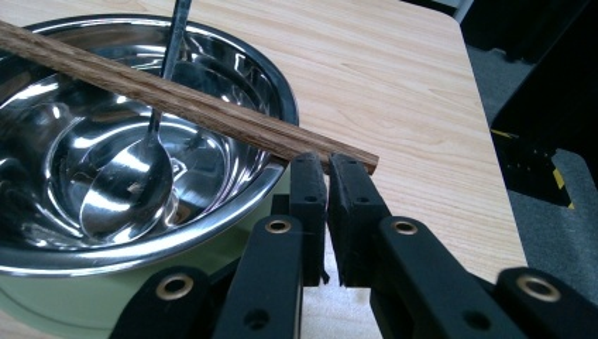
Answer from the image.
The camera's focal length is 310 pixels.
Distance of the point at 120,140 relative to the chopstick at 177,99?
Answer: 6.6 centimetres
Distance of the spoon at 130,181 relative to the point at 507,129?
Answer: 137.4 centimetres
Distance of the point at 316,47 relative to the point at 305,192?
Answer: 21.9 centimetres
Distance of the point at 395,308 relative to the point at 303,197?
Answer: 3.3 centimetres
